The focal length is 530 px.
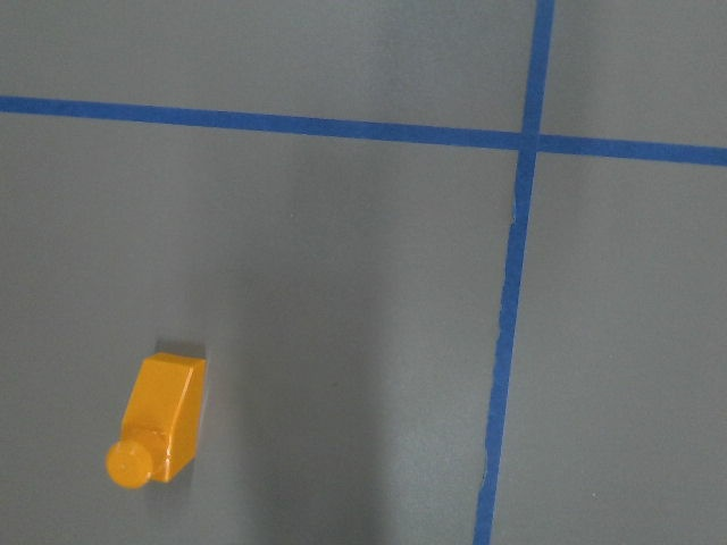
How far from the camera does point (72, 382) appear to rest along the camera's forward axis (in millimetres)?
338

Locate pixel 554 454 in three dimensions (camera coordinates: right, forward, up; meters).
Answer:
(0.113, 0.313, -0.110)

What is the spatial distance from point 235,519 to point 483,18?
0.34m

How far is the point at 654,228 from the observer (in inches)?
11.74

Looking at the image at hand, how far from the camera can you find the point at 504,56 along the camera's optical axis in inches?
11.78

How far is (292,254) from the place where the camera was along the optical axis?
1.048 feet

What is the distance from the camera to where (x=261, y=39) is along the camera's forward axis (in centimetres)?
31.2

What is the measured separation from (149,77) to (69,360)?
0.19m

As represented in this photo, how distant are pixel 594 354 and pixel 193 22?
0.31 meters

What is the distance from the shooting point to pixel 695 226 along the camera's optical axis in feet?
0.97

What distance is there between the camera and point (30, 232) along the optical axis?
33.4 centimetres

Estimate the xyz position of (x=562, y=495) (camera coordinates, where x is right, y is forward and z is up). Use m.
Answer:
(0.118, 0.314, -0.135)

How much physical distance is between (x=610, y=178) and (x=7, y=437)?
16.23 inches

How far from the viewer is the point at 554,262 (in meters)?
0.30

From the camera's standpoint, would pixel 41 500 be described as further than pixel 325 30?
Yes

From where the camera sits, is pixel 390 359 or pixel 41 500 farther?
pixel 41 500

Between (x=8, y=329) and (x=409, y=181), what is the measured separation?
0.28m

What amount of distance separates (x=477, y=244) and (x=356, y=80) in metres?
0.12

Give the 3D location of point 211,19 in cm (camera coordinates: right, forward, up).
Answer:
(-9.2, 31.4, 15.0)

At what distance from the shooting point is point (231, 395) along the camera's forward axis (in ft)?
1.08
